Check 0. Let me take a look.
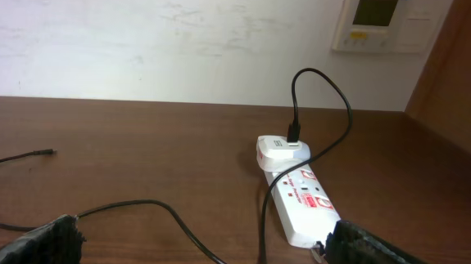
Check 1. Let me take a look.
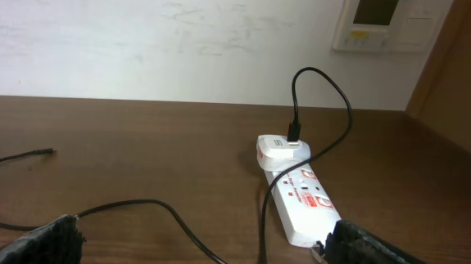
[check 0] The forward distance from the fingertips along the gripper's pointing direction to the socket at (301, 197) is 19.3 cm.
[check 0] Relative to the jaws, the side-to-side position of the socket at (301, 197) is 11.5 cm right.
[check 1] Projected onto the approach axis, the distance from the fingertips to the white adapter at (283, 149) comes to 24.5 cm.
